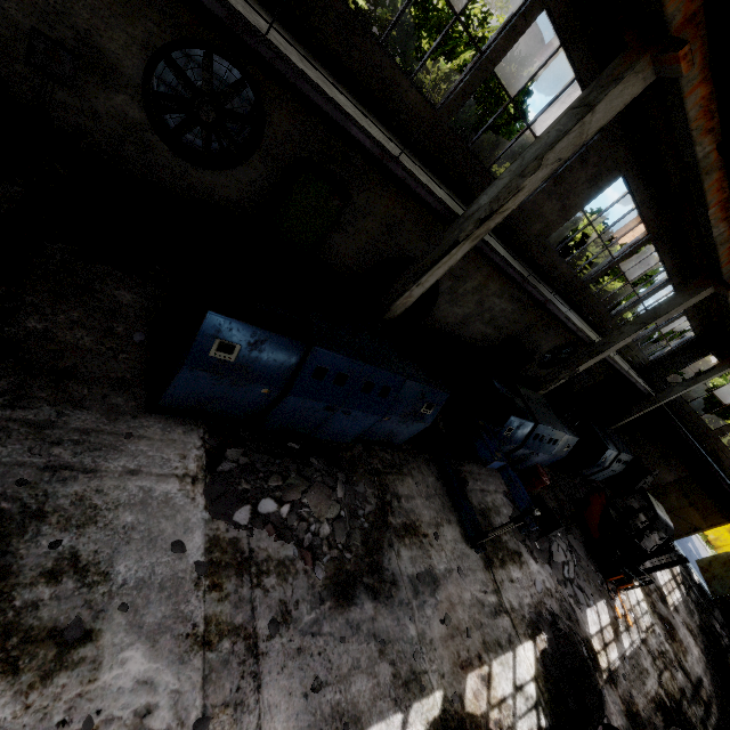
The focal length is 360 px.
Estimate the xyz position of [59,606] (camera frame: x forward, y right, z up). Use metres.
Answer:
(3.38, -2.83, -2.24)

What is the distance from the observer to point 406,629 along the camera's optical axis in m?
5.70

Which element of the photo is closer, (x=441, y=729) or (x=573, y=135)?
(x=441, y=729)

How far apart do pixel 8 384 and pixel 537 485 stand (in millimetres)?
11510

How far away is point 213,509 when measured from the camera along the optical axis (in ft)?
15.8

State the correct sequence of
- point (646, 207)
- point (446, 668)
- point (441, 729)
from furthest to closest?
point (646, 207) → point (446, 668) → point (441, 729)

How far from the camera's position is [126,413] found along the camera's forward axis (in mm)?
4801

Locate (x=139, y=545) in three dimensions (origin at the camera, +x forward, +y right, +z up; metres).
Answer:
(4.05, -2.50, -2.01)

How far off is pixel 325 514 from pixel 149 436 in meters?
2.70

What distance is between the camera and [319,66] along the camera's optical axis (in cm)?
663

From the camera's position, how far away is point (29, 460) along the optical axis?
3857 mm

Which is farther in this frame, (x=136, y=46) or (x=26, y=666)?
(x=136, y=46)

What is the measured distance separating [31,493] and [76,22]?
724 centimetres

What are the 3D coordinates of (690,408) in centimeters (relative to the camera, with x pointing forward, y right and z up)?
(2116, 1888, -255)

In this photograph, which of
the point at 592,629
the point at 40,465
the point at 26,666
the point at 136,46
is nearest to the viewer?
the point at 26,666

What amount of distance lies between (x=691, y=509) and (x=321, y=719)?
81.9 feet

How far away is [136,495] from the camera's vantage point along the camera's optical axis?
170 inches

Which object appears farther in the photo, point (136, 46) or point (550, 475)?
point (550, 475)

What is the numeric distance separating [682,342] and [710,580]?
43.0 ft

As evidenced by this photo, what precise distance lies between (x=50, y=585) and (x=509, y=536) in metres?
9.17

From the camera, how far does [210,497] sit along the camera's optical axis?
4.88 m

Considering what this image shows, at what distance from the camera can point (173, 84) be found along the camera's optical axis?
10406 millimetres

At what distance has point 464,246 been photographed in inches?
300
